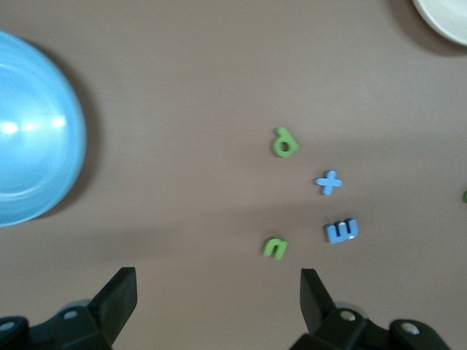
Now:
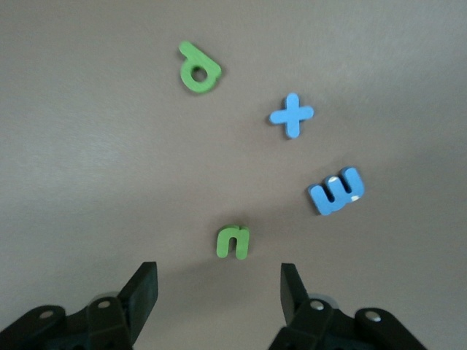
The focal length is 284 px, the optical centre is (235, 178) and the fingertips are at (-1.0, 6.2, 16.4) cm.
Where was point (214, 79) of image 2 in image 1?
[292, 151]
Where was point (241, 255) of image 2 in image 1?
[278, 257]
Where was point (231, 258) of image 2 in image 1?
[271, 257]
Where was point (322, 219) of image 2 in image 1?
[329, 245]
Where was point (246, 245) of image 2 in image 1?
[282, 251]
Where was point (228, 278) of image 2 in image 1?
[265, 270]
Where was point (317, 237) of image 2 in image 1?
[324, 255]
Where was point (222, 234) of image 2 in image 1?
[271, 242]
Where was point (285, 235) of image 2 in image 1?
[306, 250]
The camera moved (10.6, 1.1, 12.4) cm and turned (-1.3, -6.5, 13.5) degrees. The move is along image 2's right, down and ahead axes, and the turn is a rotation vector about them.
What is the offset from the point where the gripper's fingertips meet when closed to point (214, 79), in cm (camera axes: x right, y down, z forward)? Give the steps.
Match in image 1: (292, 151)
Lens distortion: small
Corrected for the turn = (292, 151) rotated by (1.3, 6.5, -13.5) degrees = (317, 127)
Parallax in x = 317 - 214 = 103 px
Pixels from centre = 317 - 235 = 82 px
Depth = (focal length * move right - pixels from centre * move ahead) / parallax = (284 * 10.6 - 82 * 12.4) / 103 = (3010.4 - 1016.8) / 103 = 1993.6 / 103 = 19.4 cm
Right of the camera = (x - centre x) * depth / focal length = (214 - 235) * 19.4 / 284 = -1.4 cm
Down from the camera = (y - centre y) * depth / focal length = (79 - 178) * 19.4 / 284 = -6.8 cm
From the fingertips = (right, down, depth) - fingertips = (-1.4, -6.8, 19.4) - (-1.0, 6.2, 16.4) = (-0.4, -13.0, 3.0) cm
Would the fingertips close on that exact spot? no
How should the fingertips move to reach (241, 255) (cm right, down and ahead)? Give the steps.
Match in image 1: (278, 257)
Lens distortion: small
Corrected for the turn = (278, 257) rotated by (1.3, 6.5, -13.5) degrees = (328, 236)
Parallax in x = 328 - 241 = 87 px
Pixels from centre = 328 - 235 = 93 px
Depth = (focal length * move right - pixels from centre * move ahead) / parallax = (284 * 10.6 - 93 * 12.4) / 87 = (3010.4 - 1153.2) / 87 = 1857.2 / 87 = 21.3 cm
Right of the camera = (x - centre x) * depth / focal length = (241 - 235) * 21.3 / 284 = 0.5 cm
Down from the camera = (y - centre y) * depth / focal length = (255 - 178) * 21.3 / 284 = 5.8 cm
From the fingertips = (right, down, depth) - fingertips = (0.5, 5.8, 21.3) - (-1.0, 6.2, 16.4) = (1.5, -0.4, 4.9) cm
Would the fingertips close on that exact spot? no
